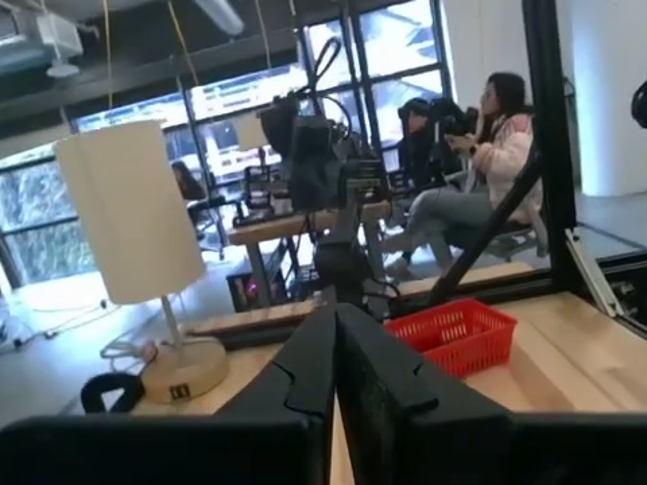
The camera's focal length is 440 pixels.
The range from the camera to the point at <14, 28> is 397 cm.
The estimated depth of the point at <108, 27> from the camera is 439 cm.
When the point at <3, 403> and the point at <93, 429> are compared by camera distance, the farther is the point at <3, 403>.
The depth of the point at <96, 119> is 453 cm.
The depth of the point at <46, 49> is 418 cm.
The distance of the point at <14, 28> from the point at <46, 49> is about 30 cm.
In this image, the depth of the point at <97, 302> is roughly 421 cm.
